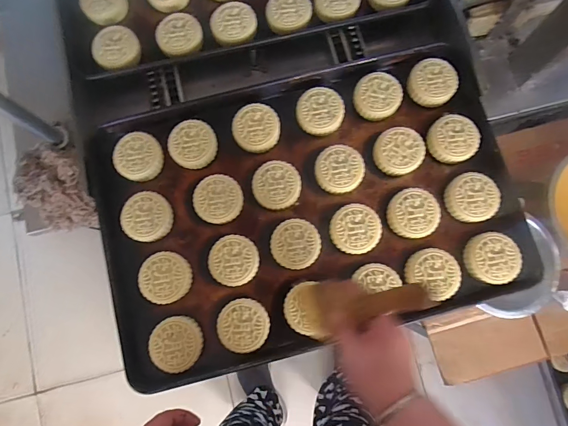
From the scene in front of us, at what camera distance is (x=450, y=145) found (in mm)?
547

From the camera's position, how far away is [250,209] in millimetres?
559

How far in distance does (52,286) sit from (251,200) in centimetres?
98.2

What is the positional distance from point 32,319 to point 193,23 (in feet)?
3.608

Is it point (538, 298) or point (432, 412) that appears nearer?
point (432, 412)

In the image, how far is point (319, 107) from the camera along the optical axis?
559mm

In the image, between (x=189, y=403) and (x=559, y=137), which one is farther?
(x=189, y=403)

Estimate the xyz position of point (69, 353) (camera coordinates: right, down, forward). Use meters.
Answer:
(-0.700, 0.458, 1.186)

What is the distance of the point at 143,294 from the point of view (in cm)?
50.7

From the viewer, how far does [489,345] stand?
670 millimetres

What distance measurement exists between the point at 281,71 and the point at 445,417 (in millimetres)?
545

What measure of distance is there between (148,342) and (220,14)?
1.698 feet

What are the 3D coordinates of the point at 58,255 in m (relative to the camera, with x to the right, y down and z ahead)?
(-0.738, 0.138, 1.189)

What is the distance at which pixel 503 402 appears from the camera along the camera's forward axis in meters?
1.246

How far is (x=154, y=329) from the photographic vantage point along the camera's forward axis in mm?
497

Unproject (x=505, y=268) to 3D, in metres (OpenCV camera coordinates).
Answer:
(0.310, 0.078, 0.509)

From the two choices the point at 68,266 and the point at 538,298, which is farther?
the point at 68,266

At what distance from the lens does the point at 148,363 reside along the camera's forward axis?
1.636 feet

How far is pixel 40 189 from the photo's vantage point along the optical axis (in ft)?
1.851

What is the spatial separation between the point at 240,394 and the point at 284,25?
1.047m

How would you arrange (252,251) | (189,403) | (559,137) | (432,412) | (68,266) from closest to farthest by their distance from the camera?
(432,412) < (252,251) < (559,137) < (189,403) < (68,266)

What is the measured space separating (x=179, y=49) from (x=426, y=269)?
504 millimetres

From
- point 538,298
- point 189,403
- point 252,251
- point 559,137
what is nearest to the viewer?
point 252,251
